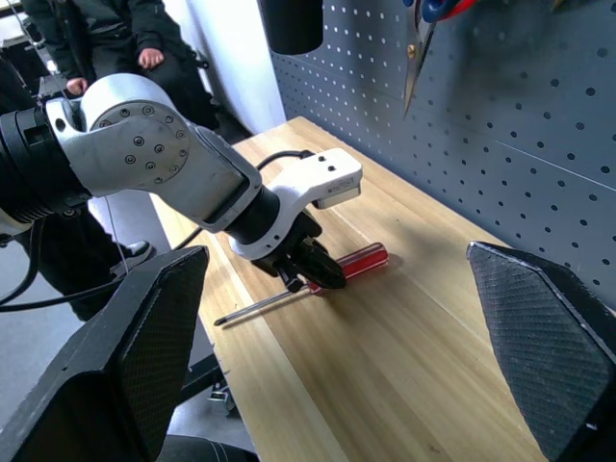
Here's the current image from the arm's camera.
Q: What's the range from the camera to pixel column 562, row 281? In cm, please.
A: It's roughly 7.1 cm from the lens.
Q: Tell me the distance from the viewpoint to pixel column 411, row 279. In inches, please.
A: Roughly 14.2 in from the viewpoint.
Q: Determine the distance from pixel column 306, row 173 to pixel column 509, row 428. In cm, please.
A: Somewhere around 23.9 cm.
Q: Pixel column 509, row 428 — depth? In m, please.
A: I'd estimate 0.252 m.
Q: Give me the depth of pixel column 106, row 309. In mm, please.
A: The depth is 69 mm.
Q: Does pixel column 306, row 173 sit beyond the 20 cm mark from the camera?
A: Yep
